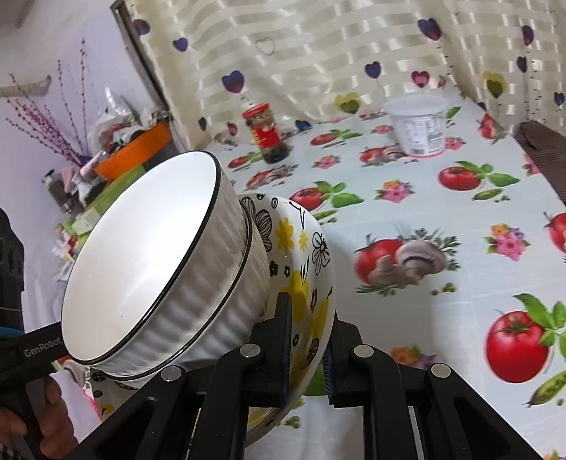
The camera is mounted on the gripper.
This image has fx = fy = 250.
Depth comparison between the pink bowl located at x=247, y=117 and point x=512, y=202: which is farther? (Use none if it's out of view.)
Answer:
none
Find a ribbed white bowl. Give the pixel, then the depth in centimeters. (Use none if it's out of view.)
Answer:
x=201, y=285, 7.8 cm
